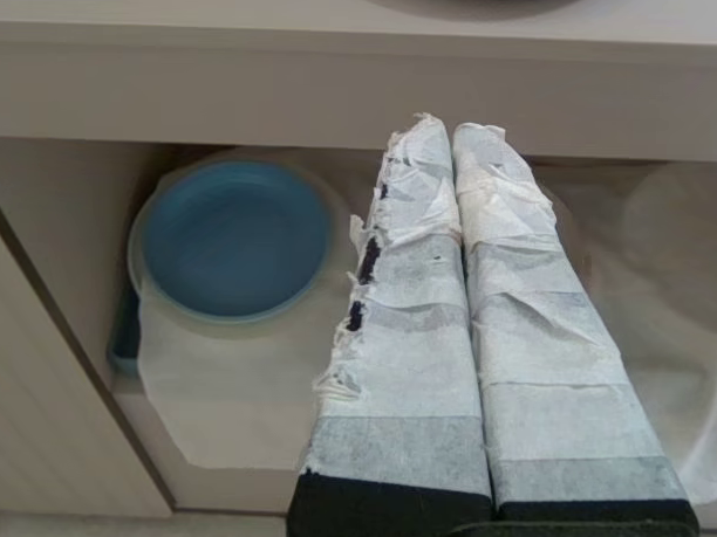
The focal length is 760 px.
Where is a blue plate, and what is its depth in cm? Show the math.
Pixel: (236, 235)
Edge pixels: (140, 239), (332, 239)
Span in the image = 332 - 140 = 192 px
Physical span ≈ 20.3 cm
Depth = focal length * physical span / span in the image = 760 * 20.3 / 192 = 80.4 cm
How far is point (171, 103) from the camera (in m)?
0.451
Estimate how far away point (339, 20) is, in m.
0.414
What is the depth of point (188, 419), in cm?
79.6
